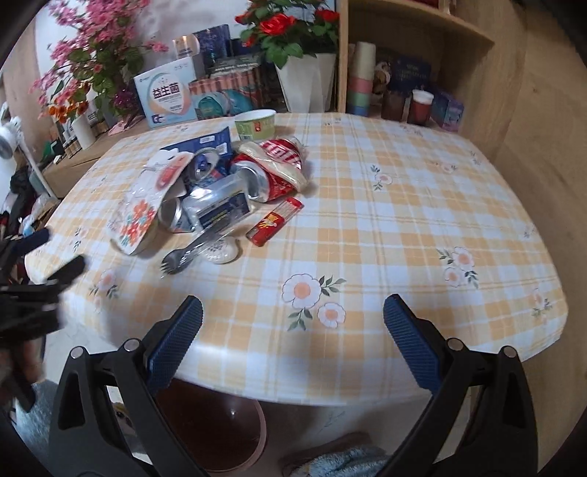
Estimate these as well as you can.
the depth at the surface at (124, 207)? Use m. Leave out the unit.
0.272

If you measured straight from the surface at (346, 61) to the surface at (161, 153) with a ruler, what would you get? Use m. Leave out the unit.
0.454

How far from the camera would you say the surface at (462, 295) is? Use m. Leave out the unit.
0.202

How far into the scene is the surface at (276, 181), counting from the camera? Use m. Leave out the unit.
0.287

